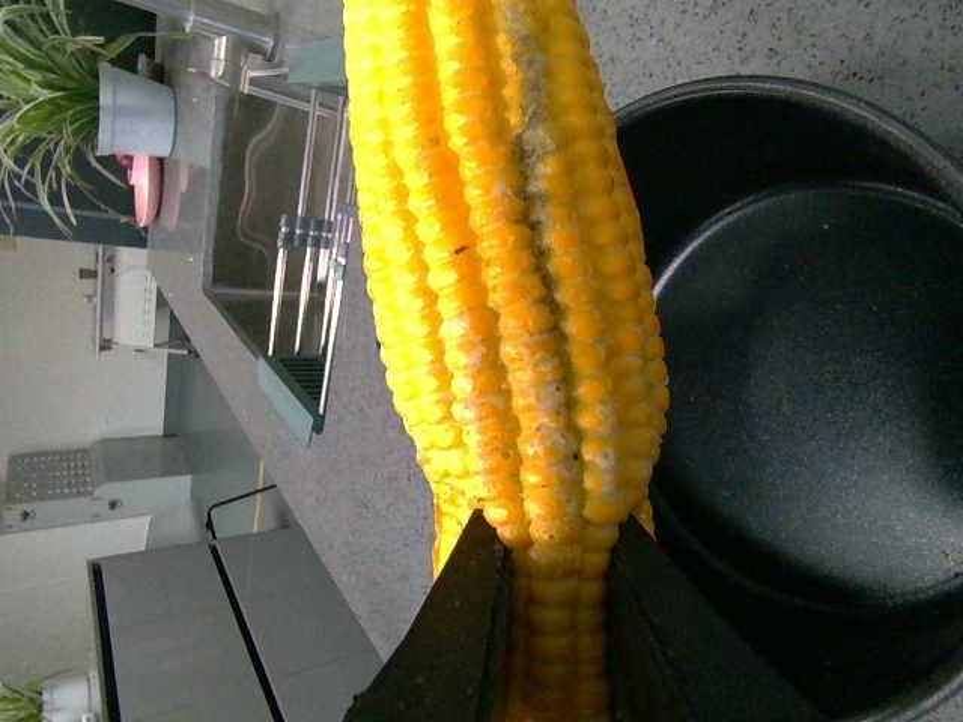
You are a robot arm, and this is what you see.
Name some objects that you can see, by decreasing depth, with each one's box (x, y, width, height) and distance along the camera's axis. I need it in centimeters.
metal dish rack: [245, 69, 113, 375], 60.7 cm
black pot: [617, 77, 346, 645], 20.5 cm

